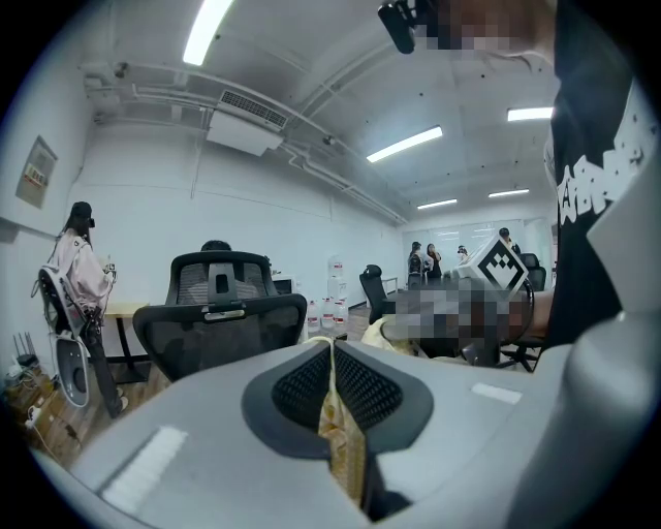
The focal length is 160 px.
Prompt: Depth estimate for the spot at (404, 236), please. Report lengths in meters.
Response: 6.01

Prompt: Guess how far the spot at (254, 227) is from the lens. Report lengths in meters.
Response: 2.23

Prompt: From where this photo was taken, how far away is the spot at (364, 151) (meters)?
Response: 3.00

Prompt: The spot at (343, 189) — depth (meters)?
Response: 3.16

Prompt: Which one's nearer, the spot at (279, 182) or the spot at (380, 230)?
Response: spot at (279, 182)

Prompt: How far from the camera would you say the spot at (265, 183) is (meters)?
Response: 2.34

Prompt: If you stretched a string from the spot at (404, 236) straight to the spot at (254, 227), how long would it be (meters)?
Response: 5.68

